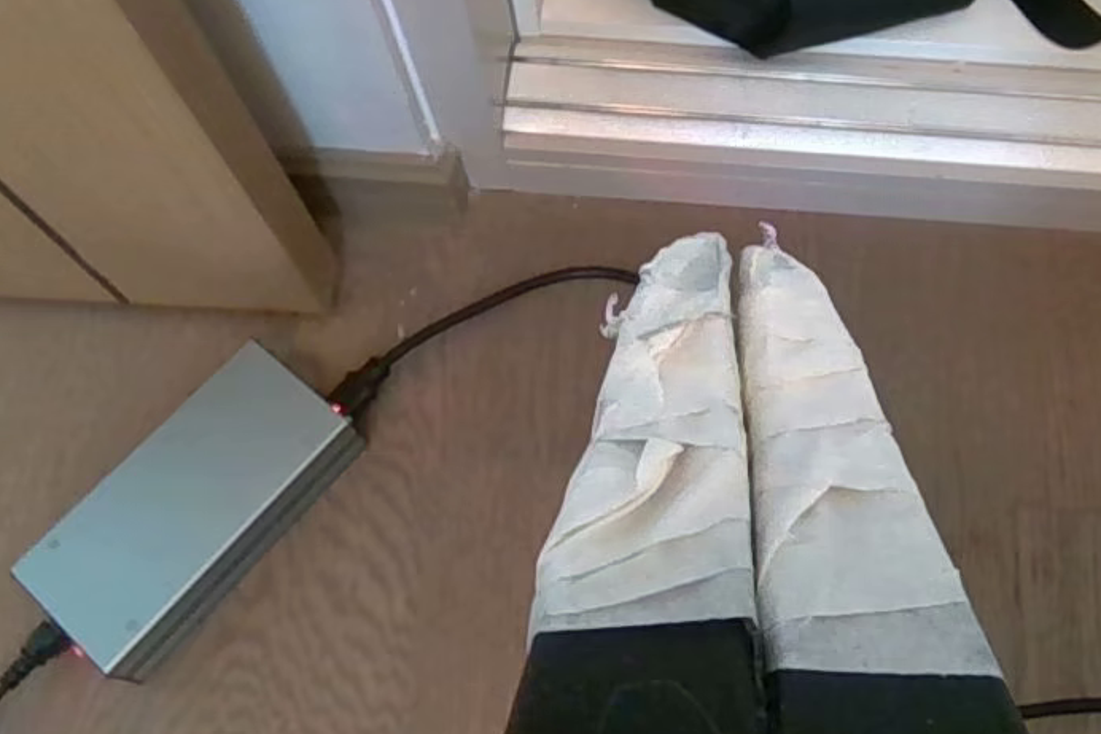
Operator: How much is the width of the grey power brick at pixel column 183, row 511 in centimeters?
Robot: 11.3 centimeters
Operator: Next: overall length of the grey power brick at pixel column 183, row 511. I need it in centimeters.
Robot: 21.9 centimeters
